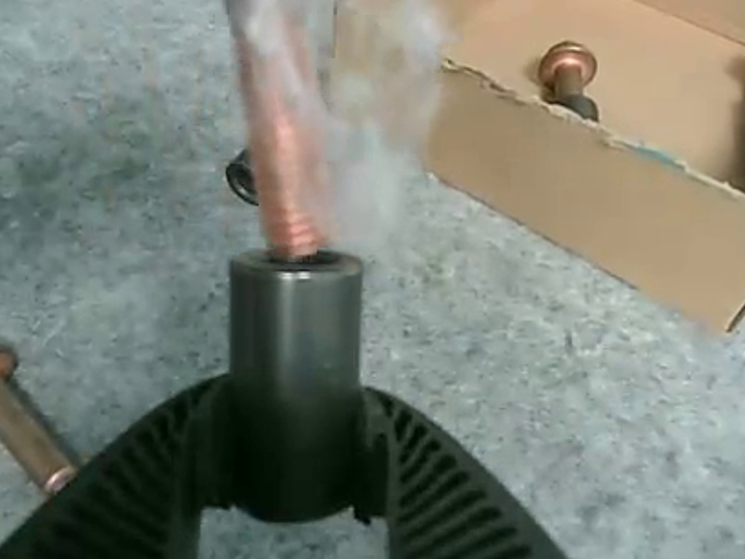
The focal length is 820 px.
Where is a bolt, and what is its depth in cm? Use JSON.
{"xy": [565, 70], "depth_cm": 29.6}
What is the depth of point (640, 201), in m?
0.23
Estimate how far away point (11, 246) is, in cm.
24.7
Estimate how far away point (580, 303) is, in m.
0.24
